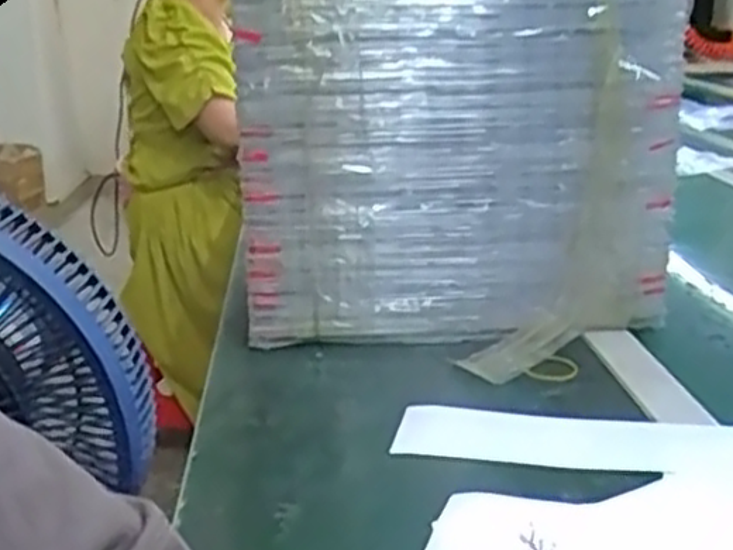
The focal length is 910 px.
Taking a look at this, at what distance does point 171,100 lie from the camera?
1667mm

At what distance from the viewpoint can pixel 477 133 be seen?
2.278 feet

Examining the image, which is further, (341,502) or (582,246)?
(582,246)

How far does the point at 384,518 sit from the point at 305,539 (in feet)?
0.15

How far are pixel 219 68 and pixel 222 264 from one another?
36.0 cm

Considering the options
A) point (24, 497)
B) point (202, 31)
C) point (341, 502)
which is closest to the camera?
point (24, 497)

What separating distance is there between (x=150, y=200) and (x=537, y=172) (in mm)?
1239

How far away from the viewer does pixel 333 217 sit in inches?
27.26

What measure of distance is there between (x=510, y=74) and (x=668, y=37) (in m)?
0.12

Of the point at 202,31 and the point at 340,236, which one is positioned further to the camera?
the point at 202,31

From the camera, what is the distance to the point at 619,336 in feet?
2.38

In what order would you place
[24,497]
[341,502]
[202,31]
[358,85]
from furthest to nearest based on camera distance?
[202,31] > [358,85] > [341,502] > [24,497]

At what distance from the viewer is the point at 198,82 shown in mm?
1655

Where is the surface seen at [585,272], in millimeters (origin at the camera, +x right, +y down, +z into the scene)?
(172, -2, 710)

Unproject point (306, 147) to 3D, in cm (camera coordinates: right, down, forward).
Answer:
(-4.4, -9.4, 67.7)

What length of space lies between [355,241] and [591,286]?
0.19m

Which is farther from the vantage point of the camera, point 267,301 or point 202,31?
point 202,31

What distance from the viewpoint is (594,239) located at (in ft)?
2.29

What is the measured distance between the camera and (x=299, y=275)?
704 mm

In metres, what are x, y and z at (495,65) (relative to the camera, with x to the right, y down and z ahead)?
(0.097, -0.157, 0.678)

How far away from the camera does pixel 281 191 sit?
684mm

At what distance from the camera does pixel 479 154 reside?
2.291 feet

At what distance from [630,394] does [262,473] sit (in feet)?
0.86
